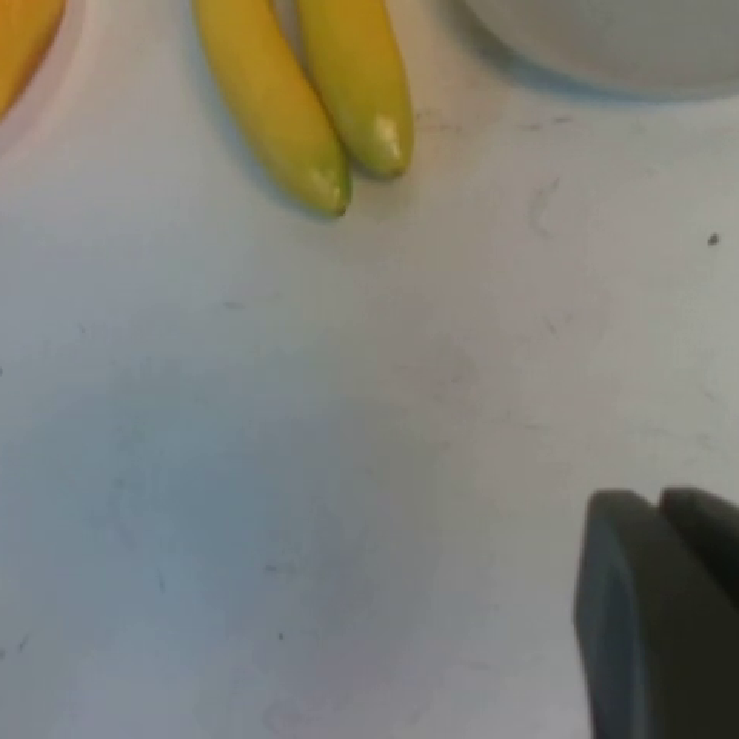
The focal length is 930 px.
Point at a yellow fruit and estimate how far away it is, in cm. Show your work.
Position in the image: (274, 103)
Edges: (237, 122), (310, 86)
Size in the image = sqrt((310 - 237)^2 + (122 - 86)^2) = 81 px
Physical size ≈ 3.3 cm
Depth = focal length * physical size / size in the image = 930 * 3.3 / 81 = 37.9 cm
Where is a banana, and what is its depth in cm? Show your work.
Position in the image: (350, 39)
Edges: (320, 94), (405, 73)
Size in the image = sqrt((405 - 320)^2 + (94 - 73)^2) = 88 px
Physical size ≈ 3.4 cm
Depth = focal length * physical size / size in the image = 930 * 3.4 / 88 = 35.9 cm
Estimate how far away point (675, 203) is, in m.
0.33
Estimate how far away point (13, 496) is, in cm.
41.8
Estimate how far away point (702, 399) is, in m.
0.31
